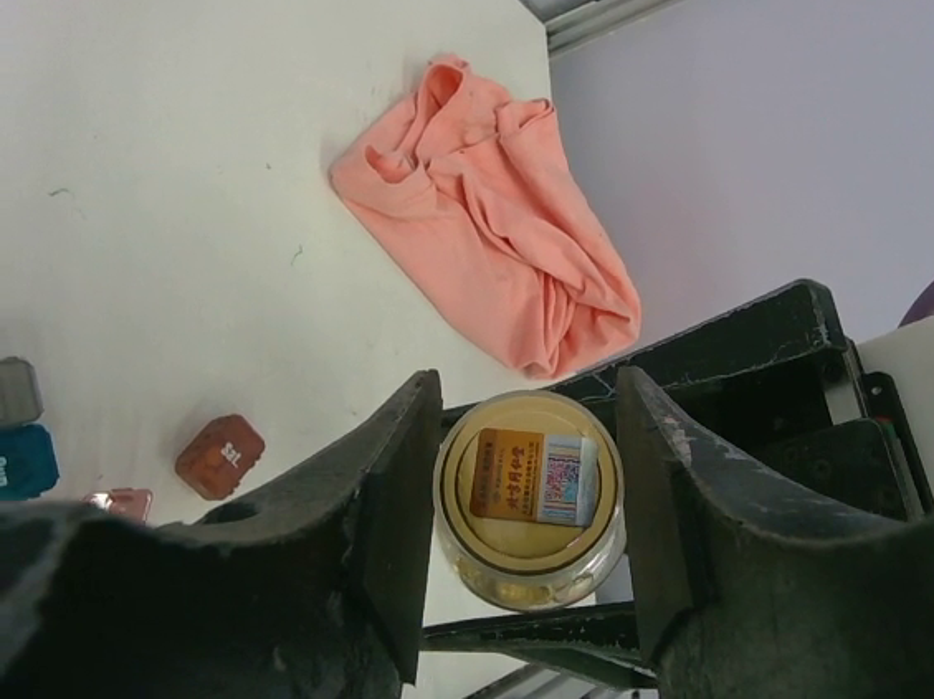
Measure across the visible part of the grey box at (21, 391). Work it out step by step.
Actual size ≈ 2.7 cm
Edge pixels: (21, 359), (21, 425)
Size in the image = 425 - 359 = 66 px
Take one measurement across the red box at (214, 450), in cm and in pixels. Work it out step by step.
Actual size ≈ 3.1 cm
Edge pixels: (198, 434), (242, 477)
Size in the image = √((242 - 198)² + (477 - 434)²) = 62 px
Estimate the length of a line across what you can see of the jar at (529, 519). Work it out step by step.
Actual size ≈ 5.0 cm
Edge pixels: (525, 392), (532, 610)
Size in the image = √((532 - 525)² + (610 - 392)²) = 218 px
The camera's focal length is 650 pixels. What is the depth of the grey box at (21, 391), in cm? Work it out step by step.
Depth = focal length × actual size / size in the image = 650 × 2.7 / 66 = 26.6 cm
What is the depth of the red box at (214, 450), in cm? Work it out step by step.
Depth = focal length × actual size / size in the image = 650 × 3.1 / 62 = 32.5 cm
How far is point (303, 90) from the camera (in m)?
0.451
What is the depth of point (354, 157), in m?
0.439
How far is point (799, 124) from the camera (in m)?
0.684
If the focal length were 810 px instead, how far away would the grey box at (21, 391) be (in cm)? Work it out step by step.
Depth = focal length × actual size / size in the image = 810 × 2.7 / 66 = 33.1 cm
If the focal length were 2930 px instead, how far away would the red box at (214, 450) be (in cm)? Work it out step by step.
Depth = focal length × actual size / size in the image = 2930 × 3.1 / 62 = 146.5 cm
